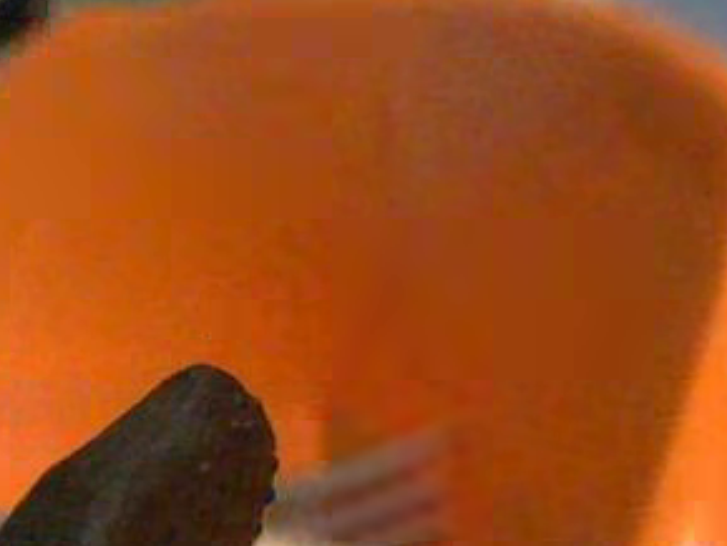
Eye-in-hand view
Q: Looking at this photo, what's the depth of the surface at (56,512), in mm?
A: About 78 mm.
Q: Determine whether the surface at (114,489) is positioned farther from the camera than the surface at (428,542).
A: No.
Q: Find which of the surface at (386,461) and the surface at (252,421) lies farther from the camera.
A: The surface at (386,461).
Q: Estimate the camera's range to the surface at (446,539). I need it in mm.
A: About 142 mm.
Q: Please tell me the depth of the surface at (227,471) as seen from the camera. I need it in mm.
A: About 95 mm.
